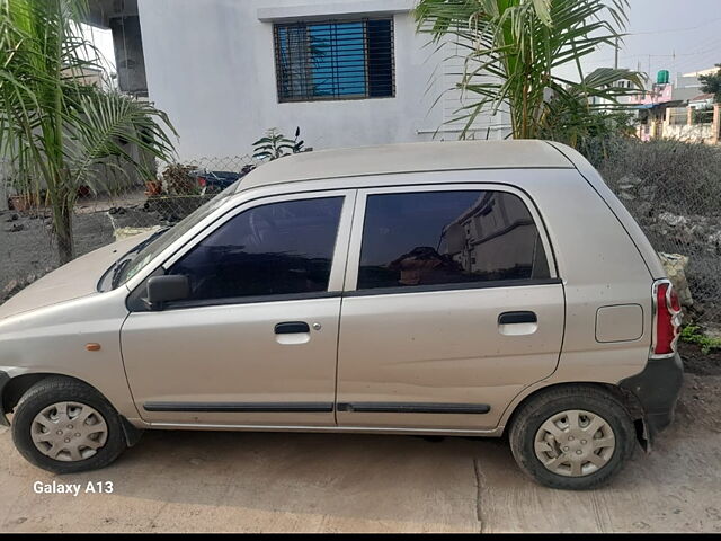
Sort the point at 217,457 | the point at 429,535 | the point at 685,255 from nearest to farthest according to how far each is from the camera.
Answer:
the point at 429,535
the point at 217,457
the point at 685,255

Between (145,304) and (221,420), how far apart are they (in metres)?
0.74

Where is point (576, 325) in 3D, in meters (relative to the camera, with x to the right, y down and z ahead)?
(1.03, 0.26, 2.57)

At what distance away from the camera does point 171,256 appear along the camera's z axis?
280cm

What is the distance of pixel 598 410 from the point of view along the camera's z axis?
2.69m

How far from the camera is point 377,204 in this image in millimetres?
2744

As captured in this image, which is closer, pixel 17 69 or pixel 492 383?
pixel 492 383

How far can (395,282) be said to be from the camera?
2.71 metres

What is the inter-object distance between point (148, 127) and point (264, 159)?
4231 mm

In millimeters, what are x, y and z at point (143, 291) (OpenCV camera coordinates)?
(-1122, 108, 2793)

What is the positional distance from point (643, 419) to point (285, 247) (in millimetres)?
2023

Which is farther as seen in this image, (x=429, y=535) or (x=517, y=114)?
(x=517, y=114)

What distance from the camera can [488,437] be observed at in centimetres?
305

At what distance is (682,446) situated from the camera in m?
3.19

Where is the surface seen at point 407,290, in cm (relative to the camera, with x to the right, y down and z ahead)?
(23, 10, 269)

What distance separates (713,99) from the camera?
124 ft

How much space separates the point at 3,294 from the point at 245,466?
392 centimetres

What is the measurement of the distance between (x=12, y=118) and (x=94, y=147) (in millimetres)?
604

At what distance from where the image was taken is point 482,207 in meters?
2.69

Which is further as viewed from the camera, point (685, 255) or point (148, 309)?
point (685, 255)

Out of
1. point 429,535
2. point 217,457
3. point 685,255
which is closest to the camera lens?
point 429,535

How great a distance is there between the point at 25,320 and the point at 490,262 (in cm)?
245

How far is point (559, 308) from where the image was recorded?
256cm
